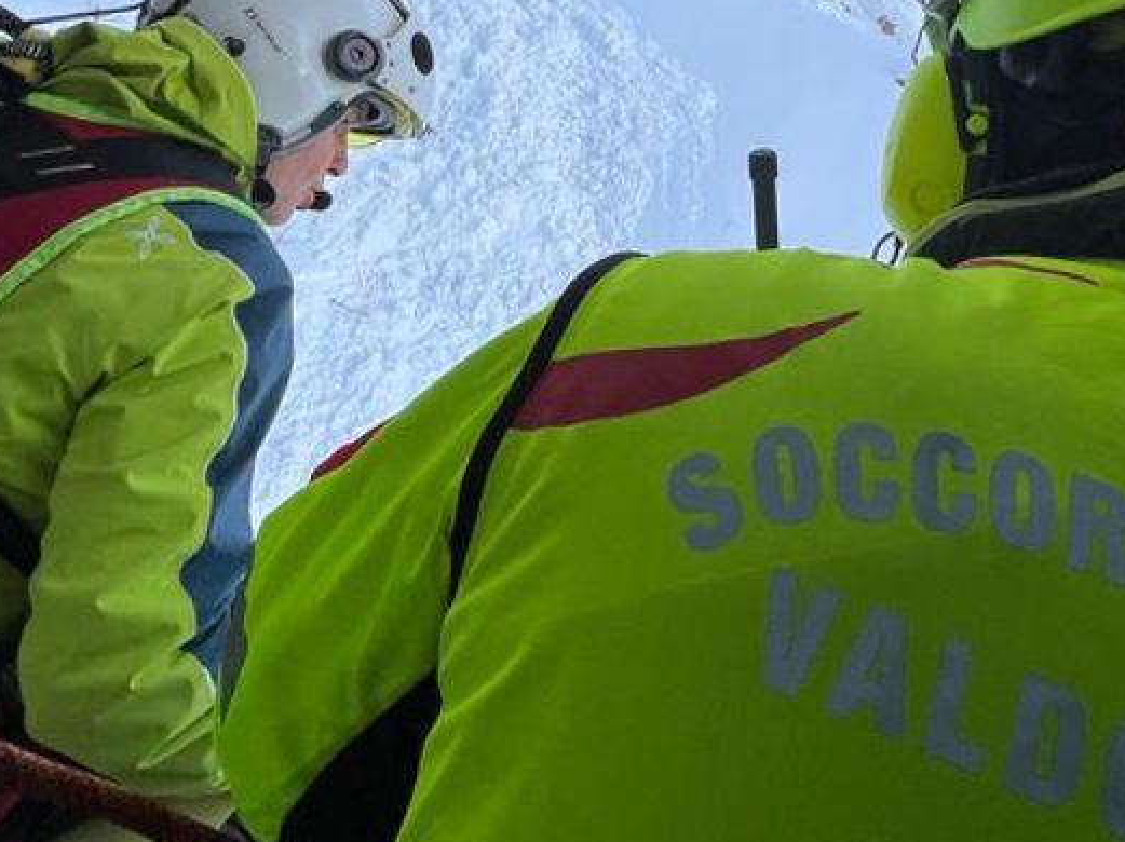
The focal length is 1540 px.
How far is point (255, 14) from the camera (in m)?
1.462
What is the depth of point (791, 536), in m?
0.513
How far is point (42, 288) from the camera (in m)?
1.033
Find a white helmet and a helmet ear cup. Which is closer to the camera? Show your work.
White helmet: at (305, 33), depth: about 148.0 cm
Helmet ear cup: at (923, 150), depth: about 87.6 cm
Comparison: 87.6 < 148.0
Closer: helmet ear cup
